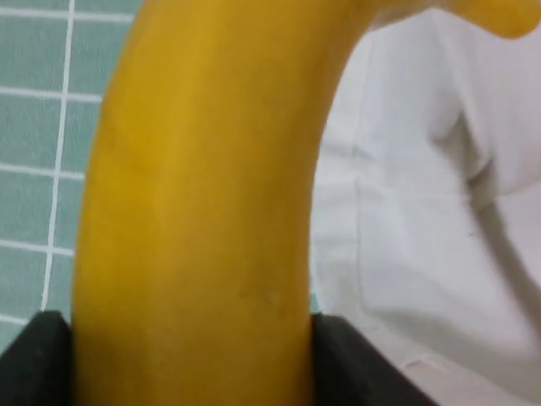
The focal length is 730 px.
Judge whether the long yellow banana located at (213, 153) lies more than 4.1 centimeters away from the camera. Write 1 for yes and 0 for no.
1

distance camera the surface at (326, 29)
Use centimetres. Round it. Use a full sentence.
Looking through the camera, the surface at (326, 29) is about 11 centimeters away.

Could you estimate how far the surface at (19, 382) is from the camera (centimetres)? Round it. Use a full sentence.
The camera's distance to the surface at (19, 382) comes out to 9 centimeters.

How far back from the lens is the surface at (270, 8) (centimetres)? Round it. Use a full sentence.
The surface at (270, 8) sits 10 centimeters from the camera.

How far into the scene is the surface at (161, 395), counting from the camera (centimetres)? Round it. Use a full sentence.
The photo places the surface at (161, 395) at a depth of 9 centimeters.

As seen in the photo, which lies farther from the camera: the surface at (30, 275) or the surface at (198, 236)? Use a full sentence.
Of the surface at (30, 275) and the surface at (198, 236), the camera is farther from the surface at (30, 275).

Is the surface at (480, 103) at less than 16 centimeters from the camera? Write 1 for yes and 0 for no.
0

